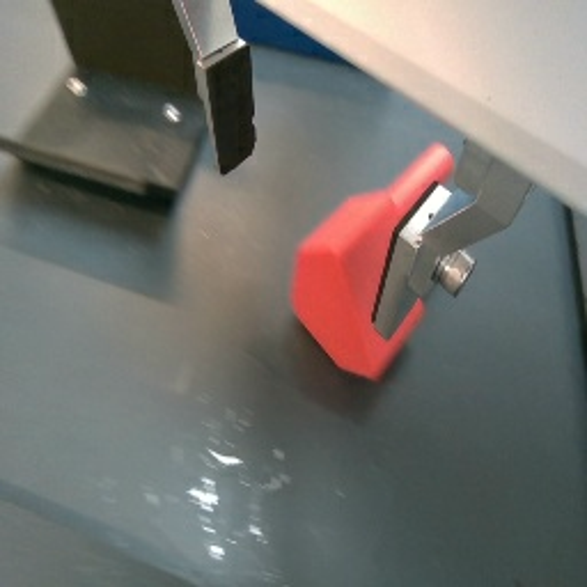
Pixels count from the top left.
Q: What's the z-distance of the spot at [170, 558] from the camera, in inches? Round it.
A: Roughly 6 in.
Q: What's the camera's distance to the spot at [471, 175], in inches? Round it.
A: 4 in or so.
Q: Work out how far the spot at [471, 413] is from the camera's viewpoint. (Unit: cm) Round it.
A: Somewhere near 18 cm.
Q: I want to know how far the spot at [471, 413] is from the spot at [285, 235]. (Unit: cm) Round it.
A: About 13 cm.
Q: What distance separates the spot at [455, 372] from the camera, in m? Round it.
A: The spot at [455, 372] sits about 0.19 m away.
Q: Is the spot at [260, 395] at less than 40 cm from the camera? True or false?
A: True.
